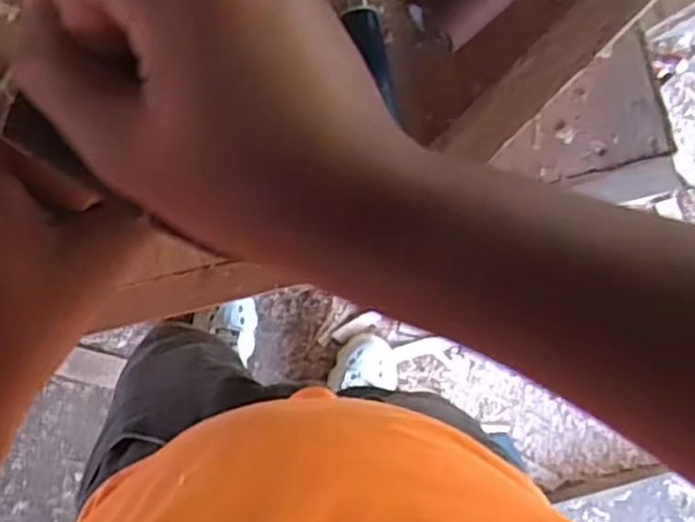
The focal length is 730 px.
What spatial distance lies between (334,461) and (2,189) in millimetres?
199

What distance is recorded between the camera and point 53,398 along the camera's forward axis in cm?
127.7

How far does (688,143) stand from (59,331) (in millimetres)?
1358

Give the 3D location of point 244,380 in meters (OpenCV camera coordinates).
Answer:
(-0.087, 0.100, 0.612)

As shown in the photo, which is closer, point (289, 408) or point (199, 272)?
point (199, 272)

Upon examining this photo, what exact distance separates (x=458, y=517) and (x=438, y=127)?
0.581ft

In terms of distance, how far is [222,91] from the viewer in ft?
0.566

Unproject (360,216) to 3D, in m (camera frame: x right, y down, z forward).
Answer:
(0.003, -0.012, 0.190)

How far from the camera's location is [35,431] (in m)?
1.272

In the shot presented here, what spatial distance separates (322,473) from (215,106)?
206 millimetres

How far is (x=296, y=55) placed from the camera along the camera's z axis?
181mm

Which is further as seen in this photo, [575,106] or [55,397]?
[55,397]

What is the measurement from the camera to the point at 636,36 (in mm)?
363

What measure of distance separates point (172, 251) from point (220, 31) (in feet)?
0.627

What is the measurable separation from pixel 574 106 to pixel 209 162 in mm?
240

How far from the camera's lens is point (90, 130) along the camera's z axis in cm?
18.6

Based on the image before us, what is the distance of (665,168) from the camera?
373 mm

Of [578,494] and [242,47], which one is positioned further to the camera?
[578,494]

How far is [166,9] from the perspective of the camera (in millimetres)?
165

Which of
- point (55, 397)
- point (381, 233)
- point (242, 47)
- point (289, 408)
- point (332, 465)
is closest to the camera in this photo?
point (242, 47)

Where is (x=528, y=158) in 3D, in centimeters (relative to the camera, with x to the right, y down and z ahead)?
(8.6, -5.0, 36.0)

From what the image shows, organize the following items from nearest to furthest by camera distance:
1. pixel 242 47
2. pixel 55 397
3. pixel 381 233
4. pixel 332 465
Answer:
pixel 242 47 → pixel 381 233 → pixel 332 465 → pixel 55 397

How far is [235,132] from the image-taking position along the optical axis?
0.177m
